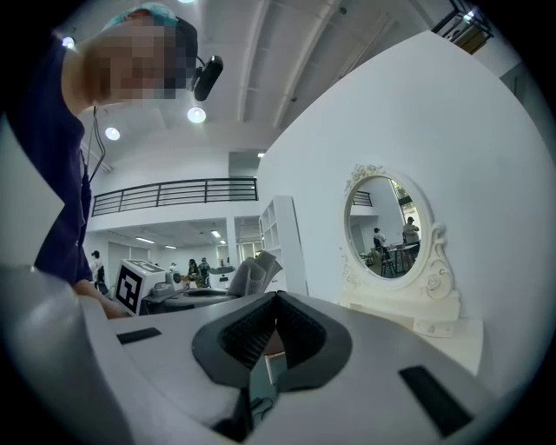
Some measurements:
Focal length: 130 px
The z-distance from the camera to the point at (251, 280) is 17 centimetres.
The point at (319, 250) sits 114 centimetres from the camera.
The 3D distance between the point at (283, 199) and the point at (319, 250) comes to 78 centimetres.
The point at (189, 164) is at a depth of 354 centimetres.
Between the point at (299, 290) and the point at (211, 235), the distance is 405 centimetres.
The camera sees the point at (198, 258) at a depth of 443 centimetres.
